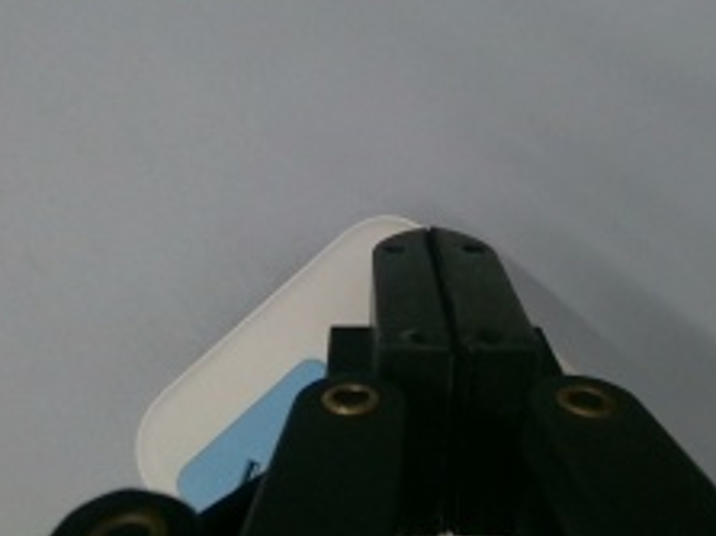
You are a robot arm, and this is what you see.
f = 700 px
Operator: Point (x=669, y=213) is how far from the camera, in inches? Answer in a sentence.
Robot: Point (x=669, y=213) has a depth from the camera of 6 inches.
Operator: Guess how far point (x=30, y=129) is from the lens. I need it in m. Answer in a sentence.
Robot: From where the picture was taken, point (x=30, y=129) is about 0.20 meters away.
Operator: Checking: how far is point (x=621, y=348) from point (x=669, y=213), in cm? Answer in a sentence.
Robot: Taking depth into account, point (x=621, y=348) and point (x=669, y=213) are 3 centimeters apart.
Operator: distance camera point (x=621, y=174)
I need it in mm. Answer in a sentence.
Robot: From the viewpoint of this photo, point (x=621, y=174) is 158 millimeters away.
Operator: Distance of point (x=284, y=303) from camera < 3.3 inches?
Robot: Nope.
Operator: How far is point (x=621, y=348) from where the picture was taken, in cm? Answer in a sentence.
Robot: Seen from the camera, point (x=621, y=348) lies at a depth of 15 centimeters.
